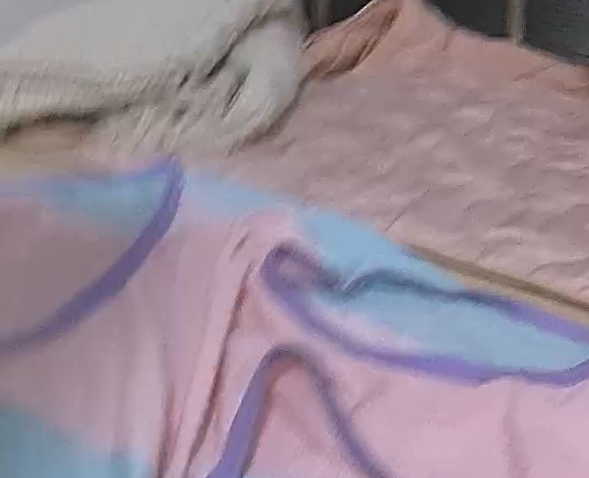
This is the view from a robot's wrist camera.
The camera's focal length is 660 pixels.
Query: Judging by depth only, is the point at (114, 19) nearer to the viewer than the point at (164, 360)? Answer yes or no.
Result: no
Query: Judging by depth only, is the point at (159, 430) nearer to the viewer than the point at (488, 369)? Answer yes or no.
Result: yes
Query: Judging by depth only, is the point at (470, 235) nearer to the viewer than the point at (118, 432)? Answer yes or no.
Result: no
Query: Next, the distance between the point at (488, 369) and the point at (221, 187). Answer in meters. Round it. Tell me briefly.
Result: The distance of the point at (488, 369) from the point at (221, 187) is about 0.24m.
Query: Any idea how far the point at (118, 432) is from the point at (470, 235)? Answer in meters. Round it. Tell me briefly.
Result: The estimated distance from the point at (470, 235) to the point at (118, 432) is 0.25m.
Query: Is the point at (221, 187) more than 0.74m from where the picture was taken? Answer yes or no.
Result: no
